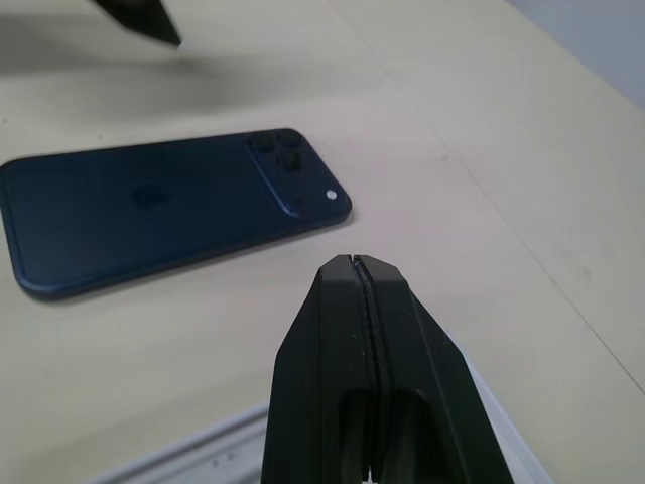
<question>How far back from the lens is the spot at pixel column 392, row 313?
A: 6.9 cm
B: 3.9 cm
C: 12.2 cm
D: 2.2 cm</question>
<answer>A</answer>
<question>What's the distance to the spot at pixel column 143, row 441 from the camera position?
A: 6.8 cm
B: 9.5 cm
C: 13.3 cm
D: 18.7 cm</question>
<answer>C</answer>
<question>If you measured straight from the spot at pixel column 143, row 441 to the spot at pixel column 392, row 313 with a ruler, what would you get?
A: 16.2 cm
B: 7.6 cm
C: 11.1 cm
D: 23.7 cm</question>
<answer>C</answer>
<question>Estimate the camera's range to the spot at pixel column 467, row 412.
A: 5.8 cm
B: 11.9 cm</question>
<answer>A</answer>
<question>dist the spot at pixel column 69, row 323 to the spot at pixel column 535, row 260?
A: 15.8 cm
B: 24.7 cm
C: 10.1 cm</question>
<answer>B</answer>
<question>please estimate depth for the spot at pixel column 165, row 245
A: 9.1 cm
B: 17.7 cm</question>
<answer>B</answer>
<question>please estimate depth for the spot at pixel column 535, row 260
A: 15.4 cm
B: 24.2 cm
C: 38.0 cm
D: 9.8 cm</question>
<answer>B</answer>
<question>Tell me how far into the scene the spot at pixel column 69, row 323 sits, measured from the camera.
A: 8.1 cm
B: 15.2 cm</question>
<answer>B</answer>
